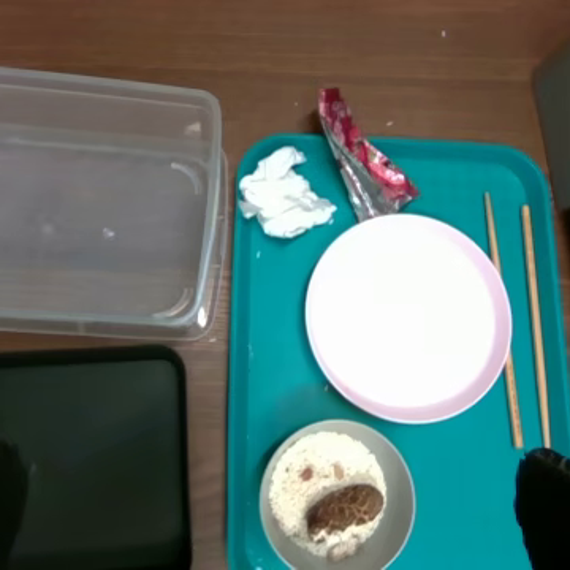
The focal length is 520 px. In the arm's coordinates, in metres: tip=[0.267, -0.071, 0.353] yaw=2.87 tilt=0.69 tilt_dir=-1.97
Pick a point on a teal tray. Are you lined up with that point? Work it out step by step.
Teal tray: pixel (257, 414)
Where the gripper would land if lowered straight down: (230, 419)
Gap right in the picture ≈ 0.022 m
Gap up in the picture ≈ 0.005 m
Picture right, in the arm's axes = (cos(yaw), sin(yaw)) = (cos(2.87), sin(2.87)) = (-0.963, 0.268)
Picture up, in the arm's axes = (-sin(yaw), cos(yaw)) = (-0.268, -0.963)
Move = gap right · picture right + gap up · picture up = 0.022 · (-0.963, 0.268) + 0.005 · (-0.268, -0.963) = (-0.023, 0.001) m
Target = tip + move = (0.267, -0.071) + (-0.023, 0.001) = (0.244, -0.070) m
Distance to move = √((-0.023)² + 0.001²) = 0.023 m
Lined up (within 0.02 m)? 0.023 ≥ 0.02, so no
